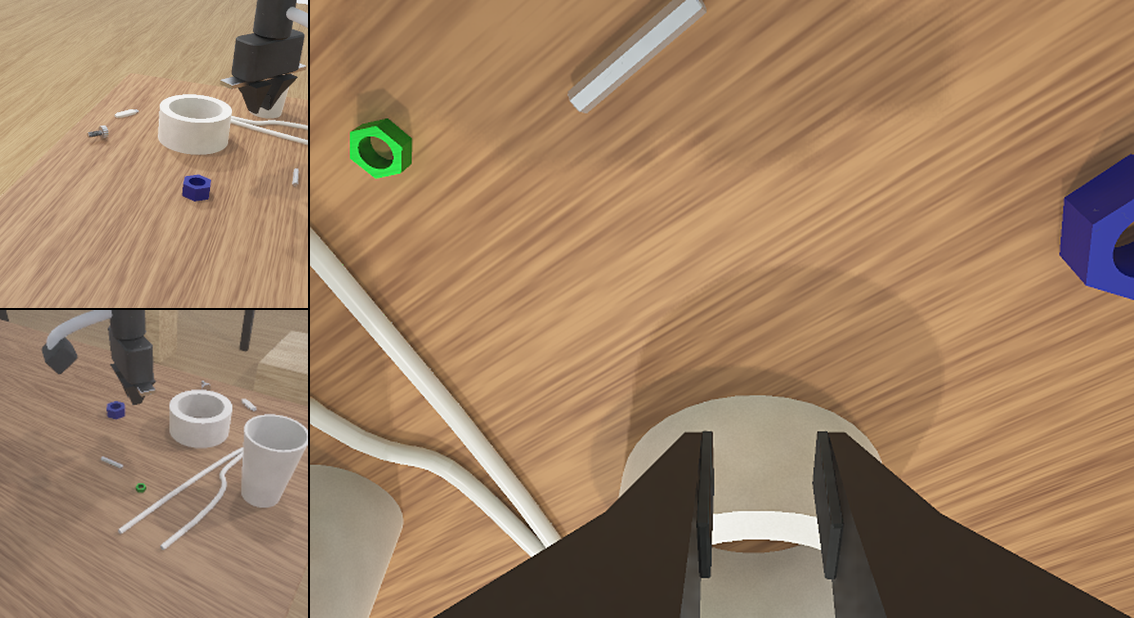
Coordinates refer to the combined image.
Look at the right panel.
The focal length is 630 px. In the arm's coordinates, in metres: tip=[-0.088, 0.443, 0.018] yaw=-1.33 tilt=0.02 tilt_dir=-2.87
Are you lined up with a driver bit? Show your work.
Driver bit: at (634, 53)
Going straight down, the gripper lands at: (753, 235)
Error right in the picture: about -0.029 m
Error up in the picture: about 0.051 m
Picture right, in the arm's axes = (cos(yaw), sin(yaw)) = (cos(-1.33), sin(-1.33)) = (0.238, -0.971)
Picture up, in the arm's axes = (-sin(yaw), cos(yaw)) = (0.971, 0.238)
Move = error right * picture right + error up * picture up = -0.029 * (0.238, -0.971) + 0.051 * (0.971, 0.238) = (0.043, 0.040) m
Goal = tip + move = (-0.088, 0.443) + (0.043, 0.040) = (-0.045, 0.483) m
Distance to move = sqrt(0.043^2 + 0.040^2) = 0.059 m
Lined up (within 0.02 m)? 0.059 >= 0.02, so no
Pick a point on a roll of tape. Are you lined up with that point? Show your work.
Roll of tape: at (758, 501)
Going straight down, the gripper lands at: (753, 235)
Error right in the picture: about 0.001 m
Error up in the picture: about -0.061 m
Picture right, in the arm's axes = (cos(yaw), sin(yaw)) = (cos(-1.33), sin(-1.33)) = (0.238, -0.971)
Picture up, in the arm's axes = (-sin(yaw), cos(yaw)) = (0.971, 0.238)
Move = error right * picture right + error up * picture up = 0.001 * (0.238, -0.971) + (-0.061) * (0.971, 0.238) = (-0.059, -0.015) m
Goal = tip + move = (-0.088, 0.443) + (-0.059, -0.015) = (-0.147, 0.428) m
Distance to move = sqrt((-0.059)^2 + (-0.015)^2) = 0.061 m
Lined up (within 0.02 m)? 0.061 >= 0.02, so no
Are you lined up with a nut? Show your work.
Nut: at (370, 157)
Going straight down, the gripper lands at: (753, 235)
Error right in the picture: about -0.102 m
Error up in the picture: about 0.026 m
Picture right, in the arm's axes = (cos(yaw), sin(yaw)) = (cos(-1.33), sin(-1.33)) = (0.238, -0.971)
Picture up, in the arm's axes = (-sin(yaw), cos(yaw)) = (0.971, 0.238)
Move = error right * picture right + error up * picture up = -0.102 * (0.238, -0.971) + 0.026 * (0.971, 0.238) = (0.001, 0.105) m
Goal = tip + move = (-0.088, 0.443) + (0.001, 0.105) = (-0.087, 0.548) m
Distance to move = sqrt(0.001^2 + 0.105^2) = 0.105 m
Lined up (within 0.02 m)? 0.105 >= 0.02, so no
